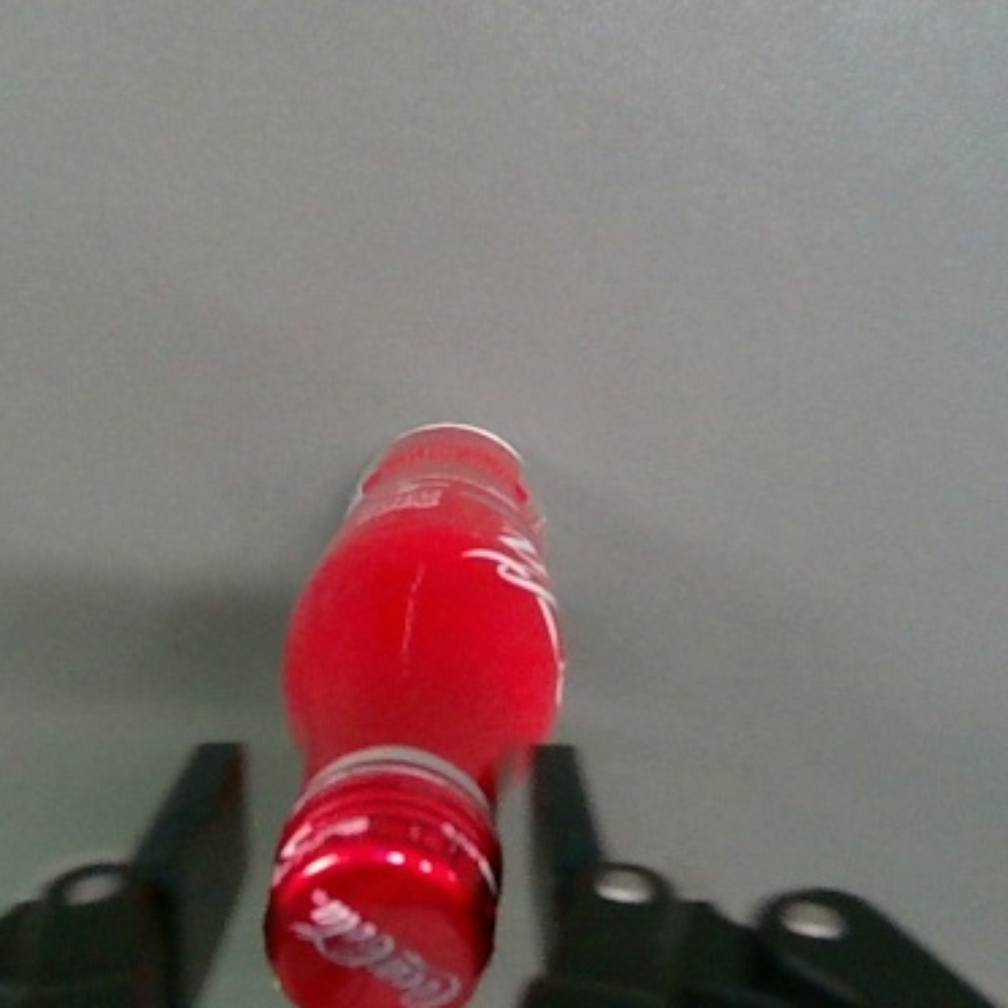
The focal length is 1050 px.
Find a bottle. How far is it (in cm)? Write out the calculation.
Location: (425, 628)
Edge pixels: (289, 724), (545, 741)
Apparent size = sqrt((545 - 289)^2 + (741 - 724)^2) = 257 px
Actual size: about 3.8 cm
Depth = focal length * actual size / apparent size = 1050 * 3.8 / 257 = 15.5 cm
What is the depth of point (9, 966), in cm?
9.6
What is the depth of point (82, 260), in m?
0.283
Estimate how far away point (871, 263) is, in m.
0.278
